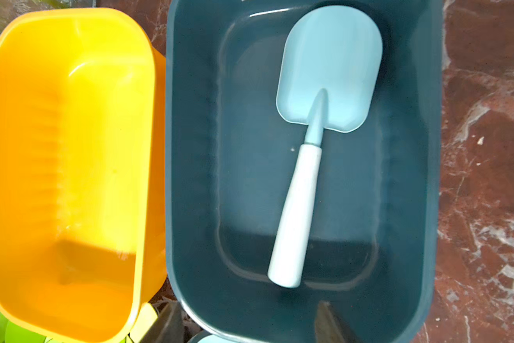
1. How far above or below the gripper's pointing line is the shovel seen at (335, 44) in the wrist camera image in centimeters? Count down as positive.
-7.4
2. Do we move right or left to line up with the shovel seen at (335, 44)?
right
3. Tell me the along-axis distance from the gripper's tips to the shovel seen at (335, 44). Give it in centimeters.
15.6
